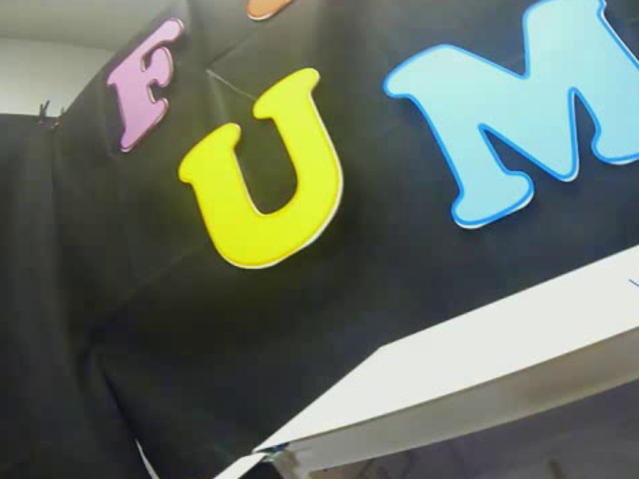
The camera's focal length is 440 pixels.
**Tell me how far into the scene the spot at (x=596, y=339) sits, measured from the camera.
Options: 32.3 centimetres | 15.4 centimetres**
15.4 centimetres

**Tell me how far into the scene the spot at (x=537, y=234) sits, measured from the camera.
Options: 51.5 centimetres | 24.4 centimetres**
51.5 centimetres

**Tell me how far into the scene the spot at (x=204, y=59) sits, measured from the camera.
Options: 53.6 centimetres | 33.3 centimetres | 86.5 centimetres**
86.5 centimetres

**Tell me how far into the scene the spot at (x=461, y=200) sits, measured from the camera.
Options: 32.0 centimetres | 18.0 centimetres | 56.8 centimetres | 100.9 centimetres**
56.8 centimetres

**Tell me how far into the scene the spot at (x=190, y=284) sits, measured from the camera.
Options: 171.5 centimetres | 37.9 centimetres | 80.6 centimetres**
80.6 centimetres

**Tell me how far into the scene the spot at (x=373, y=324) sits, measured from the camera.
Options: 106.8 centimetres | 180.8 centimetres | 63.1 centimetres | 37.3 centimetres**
63.1 centimetres

